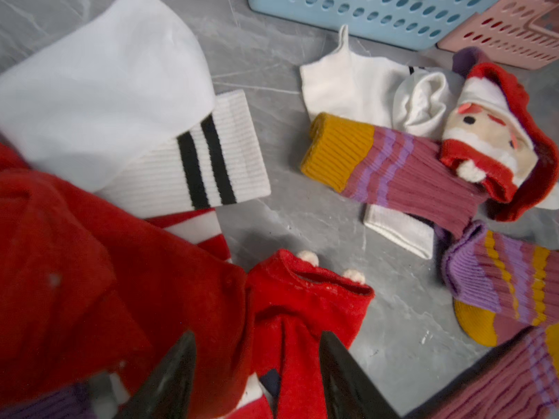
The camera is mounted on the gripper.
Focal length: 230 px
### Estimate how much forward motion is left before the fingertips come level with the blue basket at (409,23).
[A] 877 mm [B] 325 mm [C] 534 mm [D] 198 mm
[D] 198 mm

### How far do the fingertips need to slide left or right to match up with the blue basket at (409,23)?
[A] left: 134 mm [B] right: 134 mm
[B] right: 134 mm

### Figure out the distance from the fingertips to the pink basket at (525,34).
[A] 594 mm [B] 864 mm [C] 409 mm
[C] 409 mm

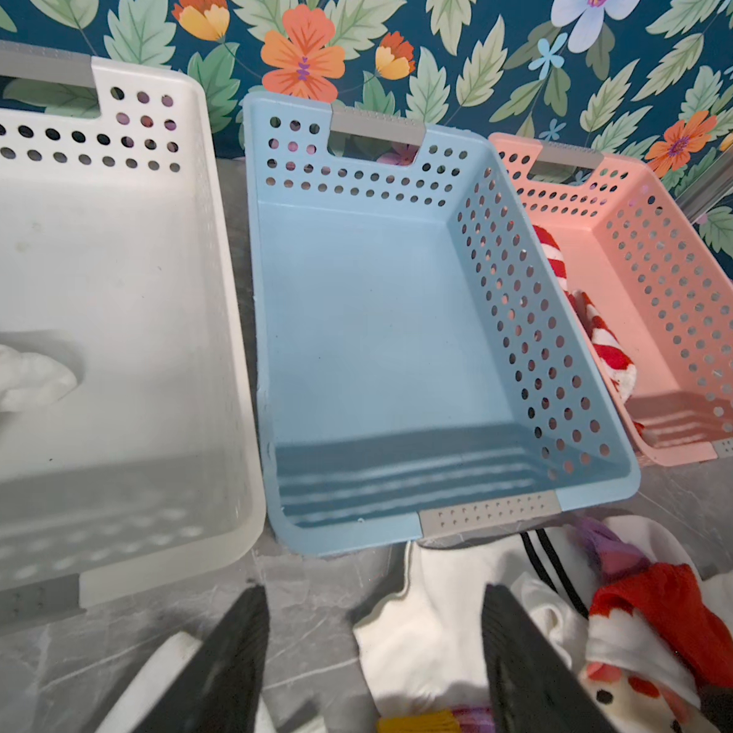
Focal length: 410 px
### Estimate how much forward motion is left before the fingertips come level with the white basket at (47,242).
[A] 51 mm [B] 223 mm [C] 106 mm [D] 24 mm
[B] 223 mm

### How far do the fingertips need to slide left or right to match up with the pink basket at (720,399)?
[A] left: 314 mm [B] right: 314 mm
[B] right: 314 mm

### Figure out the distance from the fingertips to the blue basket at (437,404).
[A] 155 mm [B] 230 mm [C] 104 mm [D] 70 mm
[B] 230 mm

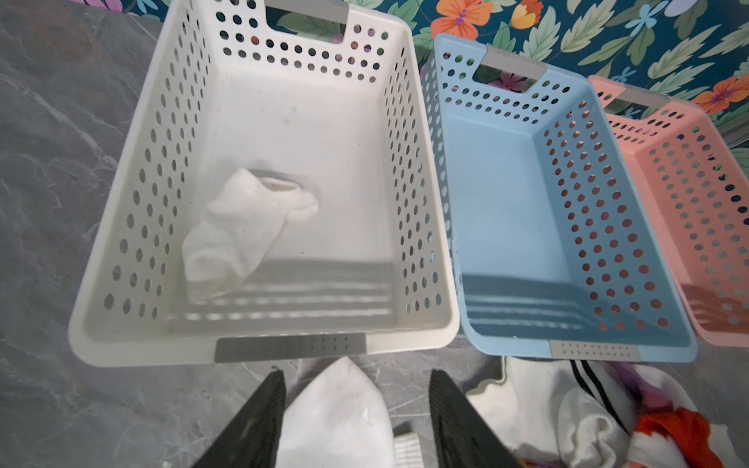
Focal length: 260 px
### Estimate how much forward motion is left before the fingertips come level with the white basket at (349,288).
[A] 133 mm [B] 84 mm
[A] 133 mm

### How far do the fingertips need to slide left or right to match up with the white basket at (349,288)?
Left: 12 mm

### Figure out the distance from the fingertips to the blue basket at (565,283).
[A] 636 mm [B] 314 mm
[B] 314 mm

